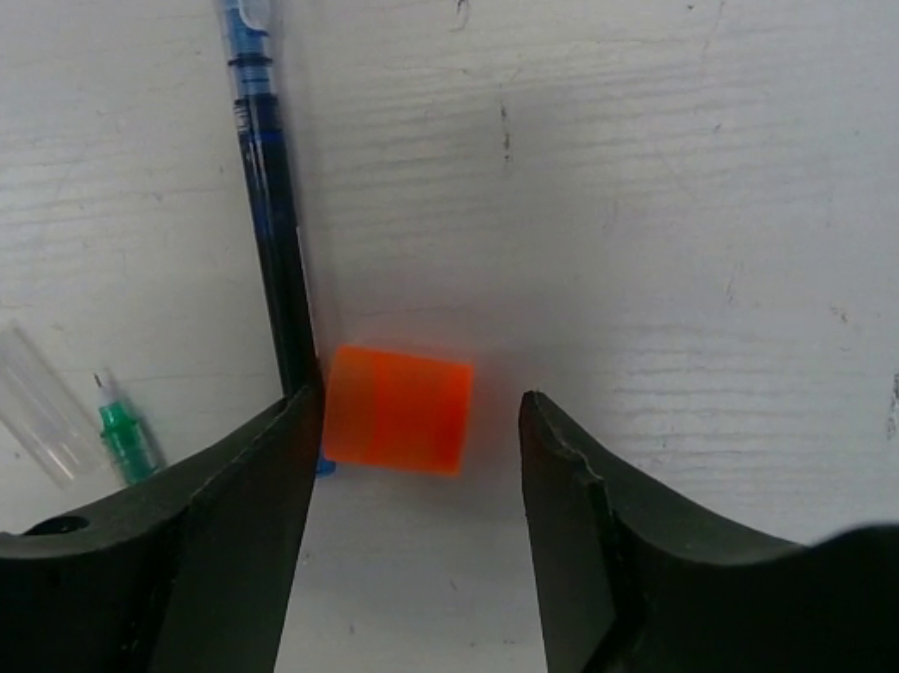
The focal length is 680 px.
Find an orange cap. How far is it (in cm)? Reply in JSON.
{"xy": [396, 407], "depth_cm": 14.9}
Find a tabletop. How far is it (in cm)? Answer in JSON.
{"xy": [722, 169], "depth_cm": 14.1}
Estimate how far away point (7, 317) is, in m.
0.164
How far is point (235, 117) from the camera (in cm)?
14.6
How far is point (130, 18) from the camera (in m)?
0.145
